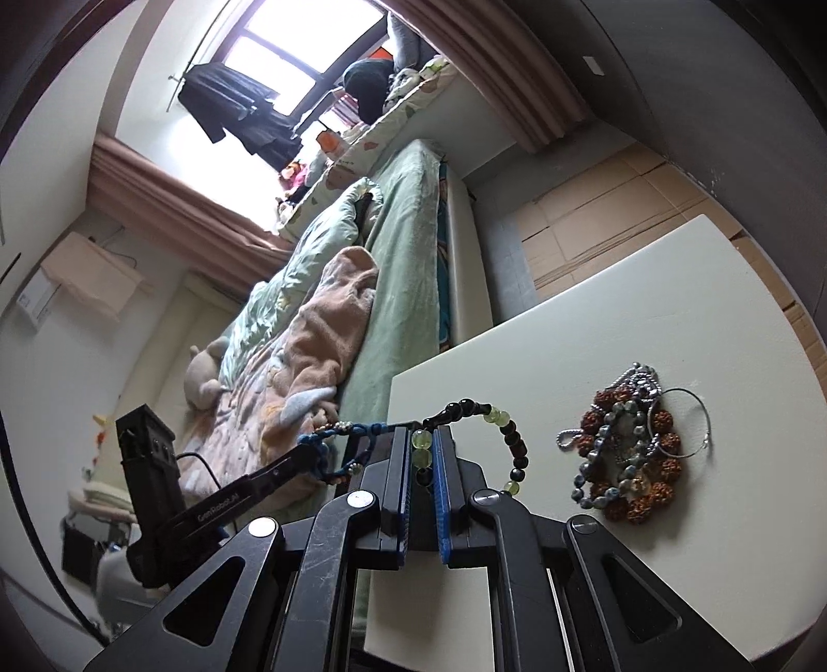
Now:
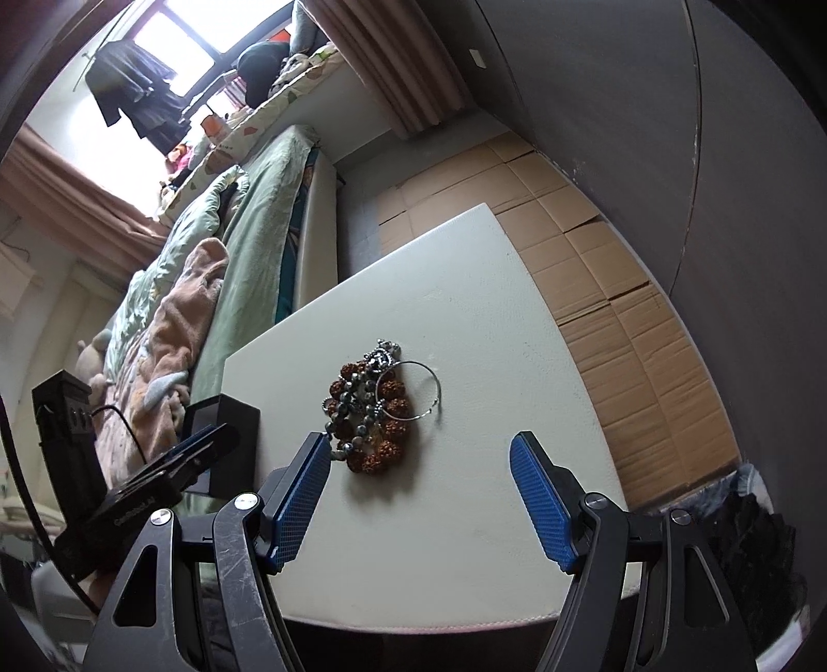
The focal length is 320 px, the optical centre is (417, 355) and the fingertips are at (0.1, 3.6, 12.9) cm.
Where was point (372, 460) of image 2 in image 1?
[641, 506]
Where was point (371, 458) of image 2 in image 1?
[640, 504]
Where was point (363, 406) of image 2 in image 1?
[623, 441]
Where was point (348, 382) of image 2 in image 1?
[608, 413]
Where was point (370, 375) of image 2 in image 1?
[639, 404]
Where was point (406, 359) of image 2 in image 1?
[670, 386]
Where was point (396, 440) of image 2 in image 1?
[670, 482]
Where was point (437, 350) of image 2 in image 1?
[700, 376]
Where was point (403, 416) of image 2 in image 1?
[679, 453]
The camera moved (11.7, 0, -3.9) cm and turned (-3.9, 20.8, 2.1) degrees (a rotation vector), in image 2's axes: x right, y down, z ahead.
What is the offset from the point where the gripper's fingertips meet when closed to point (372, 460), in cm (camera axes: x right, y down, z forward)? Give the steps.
Same point in image 1: (641, 506)
Lens distortion: too large to triangulate
Depth ≈ 23.4 cm
Right of the camera ≈ -3.5 cm
Down from the camera ≈ 8.0 cm
Offset = (right, down, depth) − fingertips = (-3.5, 8.0, 23.4) − (0.1, 3.6, 12.9) = (-3.6, 4.4, 10.5) cm
Is that point where the fingertips would close? no
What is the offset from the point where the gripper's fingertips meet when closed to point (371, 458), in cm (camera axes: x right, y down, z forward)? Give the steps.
Same point in image 1: (640, 504)
Lens distortion: too large to triangulate
Depth ≈ 23.6 cm
Right of the camera ≈ -3.6 cm
Down from the camera ≈ 7.9 cm
Offset = (right, down, depth) − fingertips = (-3.6, 7.9, 23.6) − (0.1, 3.6, 12.9) = (-3.7, 4.3, 10.7) cm
Is that point where the fingertips would close? no
